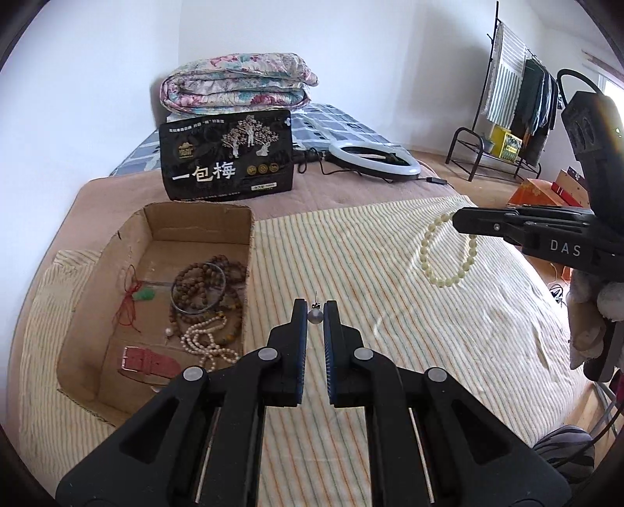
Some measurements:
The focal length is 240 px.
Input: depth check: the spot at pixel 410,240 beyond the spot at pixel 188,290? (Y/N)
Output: Y
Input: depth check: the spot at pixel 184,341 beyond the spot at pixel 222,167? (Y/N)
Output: N
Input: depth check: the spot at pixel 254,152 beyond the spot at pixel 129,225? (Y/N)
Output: Y
